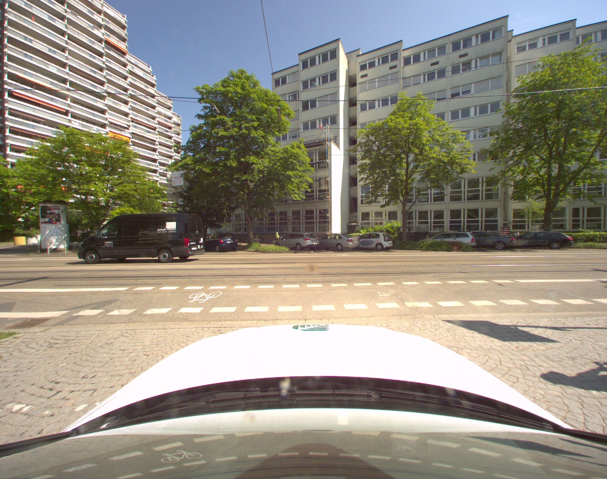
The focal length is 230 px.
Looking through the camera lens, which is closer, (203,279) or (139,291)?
(139,291)

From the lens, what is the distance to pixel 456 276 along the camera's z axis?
757 cm

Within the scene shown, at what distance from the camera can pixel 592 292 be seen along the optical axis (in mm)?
5665

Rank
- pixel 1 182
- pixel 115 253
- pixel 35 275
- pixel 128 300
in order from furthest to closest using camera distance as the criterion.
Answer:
pixel 1 182 > pixel 115 253 > pixel 35 275 > pixel 128 300

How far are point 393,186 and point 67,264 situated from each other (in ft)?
68.7

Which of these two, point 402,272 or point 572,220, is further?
point 572,220

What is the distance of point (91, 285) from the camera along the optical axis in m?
7.02

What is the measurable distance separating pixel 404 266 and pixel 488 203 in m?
25.1

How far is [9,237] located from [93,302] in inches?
1733

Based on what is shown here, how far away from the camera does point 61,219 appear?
18.8 metres

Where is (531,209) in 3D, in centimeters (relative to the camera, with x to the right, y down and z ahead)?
(2564, -321, 2601)

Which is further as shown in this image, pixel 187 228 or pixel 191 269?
pixel 187 228

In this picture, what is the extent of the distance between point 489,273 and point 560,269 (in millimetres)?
3429

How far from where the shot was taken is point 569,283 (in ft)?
21.5

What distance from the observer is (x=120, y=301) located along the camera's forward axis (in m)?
5.50

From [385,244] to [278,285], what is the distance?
1319 cm

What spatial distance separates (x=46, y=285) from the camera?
23.3ft

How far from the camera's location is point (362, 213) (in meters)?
33.4

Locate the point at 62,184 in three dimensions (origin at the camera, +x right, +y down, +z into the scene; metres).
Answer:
(-20.98, -4.52, 19.44)

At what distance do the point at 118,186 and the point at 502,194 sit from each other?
40.6 meters

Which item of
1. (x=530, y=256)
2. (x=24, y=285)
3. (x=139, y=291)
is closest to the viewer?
(x=139, y=291)

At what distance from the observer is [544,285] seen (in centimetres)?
640

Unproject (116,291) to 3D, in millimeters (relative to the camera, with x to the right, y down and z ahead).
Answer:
(-5389, 1485, 6413)
